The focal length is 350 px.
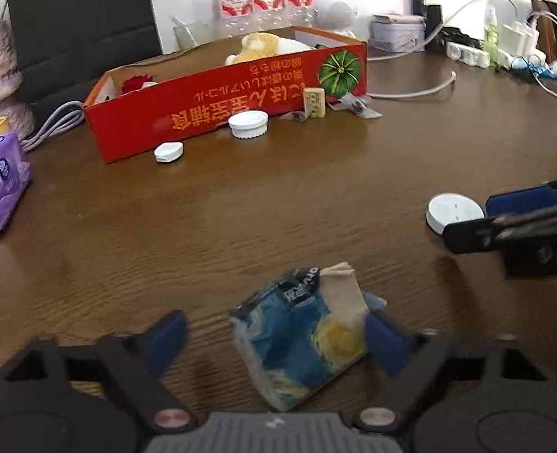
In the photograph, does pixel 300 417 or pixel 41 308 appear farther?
pixel 41 308

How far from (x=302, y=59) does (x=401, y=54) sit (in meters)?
0.39

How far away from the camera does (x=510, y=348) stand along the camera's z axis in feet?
0.26

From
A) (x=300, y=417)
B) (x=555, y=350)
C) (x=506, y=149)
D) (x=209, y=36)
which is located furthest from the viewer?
(x=209, y=36)

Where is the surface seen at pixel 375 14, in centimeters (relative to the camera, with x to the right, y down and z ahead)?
(22.4, -48.7, 68.0)

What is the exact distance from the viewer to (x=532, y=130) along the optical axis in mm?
338

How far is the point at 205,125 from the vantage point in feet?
1.23

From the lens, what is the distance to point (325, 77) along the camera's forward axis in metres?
0.39

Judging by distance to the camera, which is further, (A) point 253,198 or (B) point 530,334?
(A) point 253,198

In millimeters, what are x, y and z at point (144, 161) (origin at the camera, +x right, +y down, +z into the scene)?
(-142, -69, 350)

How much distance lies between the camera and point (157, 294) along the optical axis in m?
0.20

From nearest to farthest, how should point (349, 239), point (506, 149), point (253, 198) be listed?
point (349, 239) → point (253, 198) → point (506, 149)

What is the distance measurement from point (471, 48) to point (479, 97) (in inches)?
9.97

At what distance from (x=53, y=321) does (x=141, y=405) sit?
0.584 ft

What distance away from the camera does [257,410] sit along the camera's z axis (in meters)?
0.14

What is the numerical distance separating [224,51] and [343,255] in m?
0.47

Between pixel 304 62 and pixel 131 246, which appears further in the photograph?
pixel 304 62

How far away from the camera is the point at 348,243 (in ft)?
0.73

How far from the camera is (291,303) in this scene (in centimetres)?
14.7

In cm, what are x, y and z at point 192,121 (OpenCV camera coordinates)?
(-9.4, -11.5, 36.7)

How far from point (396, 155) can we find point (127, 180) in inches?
10.13

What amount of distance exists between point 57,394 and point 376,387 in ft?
0.44

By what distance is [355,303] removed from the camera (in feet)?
0.51
